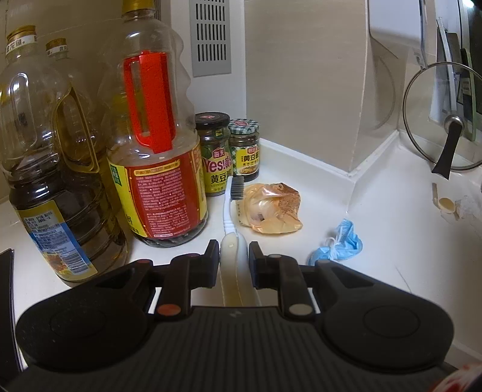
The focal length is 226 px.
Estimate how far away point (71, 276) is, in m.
0.183
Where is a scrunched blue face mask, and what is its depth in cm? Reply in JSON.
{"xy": [337, 247], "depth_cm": 22.8}
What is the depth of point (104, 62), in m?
0.168
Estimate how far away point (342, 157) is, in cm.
31.0
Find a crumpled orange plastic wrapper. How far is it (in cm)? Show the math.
Location: (271, 208)
Endpoints: (238, 209), (299, 208)
Apparent size = sqrt((299 - 238)**2 + (209 - 208)**2) = 61 px
Actual size ~ 7.8 cm
Depth = focal length * actual size / apparent size = 226 * 7.8 / 61 = 28.9 cm
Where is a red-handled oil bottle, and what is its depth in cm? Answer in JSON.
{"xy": [157, 145], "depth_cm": 20.3}
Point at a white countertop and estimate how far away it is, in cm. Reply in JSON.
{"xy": [376, 211], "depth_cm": 32.2}
